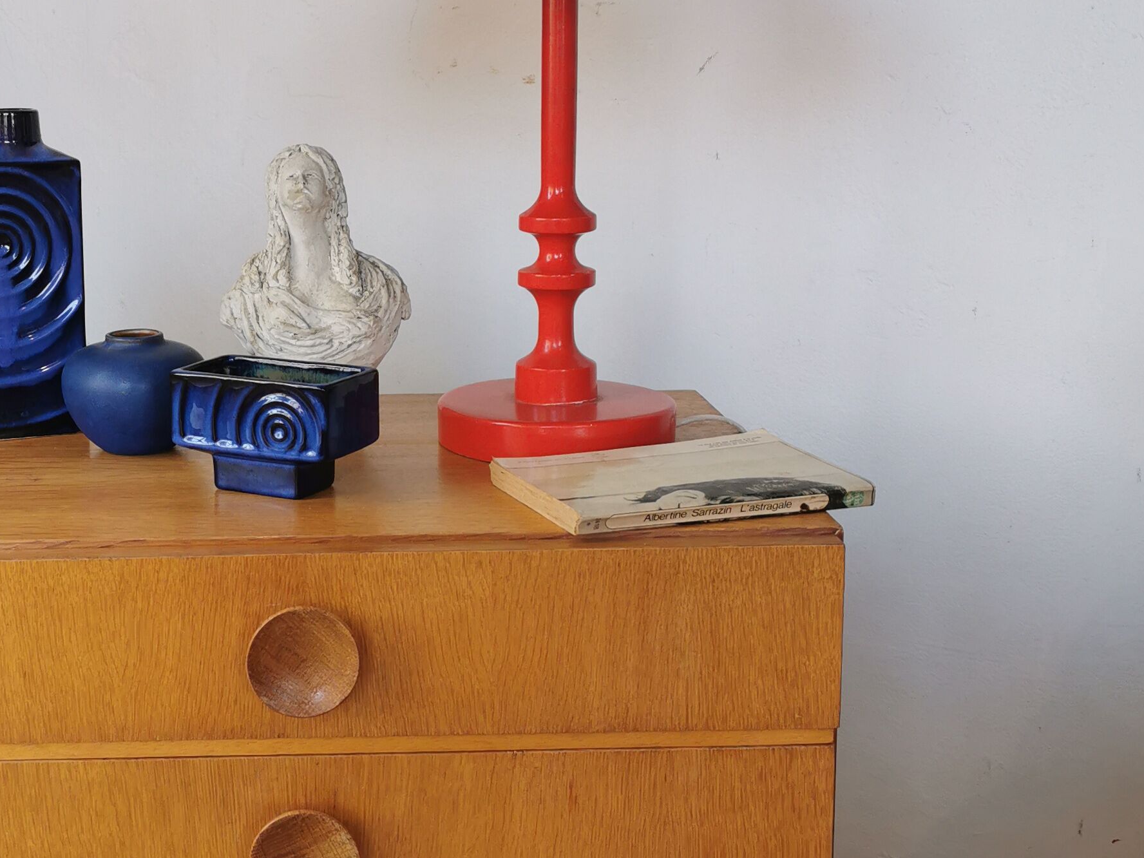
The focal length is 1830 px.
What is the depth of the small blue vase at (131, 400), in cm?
112.0
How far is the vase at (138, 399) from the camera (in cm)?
112.0
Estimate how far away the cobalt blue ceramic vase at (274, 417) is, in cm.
101.8
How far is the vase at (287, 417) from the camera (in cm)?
101.8
